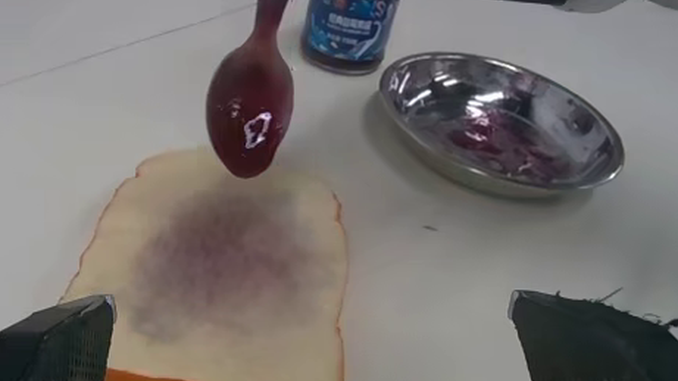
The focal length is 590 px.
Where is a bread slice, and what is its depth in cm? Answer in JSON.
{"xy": [224, 266], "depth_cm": 23.3}
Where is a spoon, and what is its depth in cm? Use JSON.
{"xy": [249, 100], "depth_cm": 18.5}
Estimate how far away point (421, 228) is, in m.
0.285
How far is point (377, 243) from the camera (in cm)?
27.2
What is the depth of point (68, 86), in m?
0.327
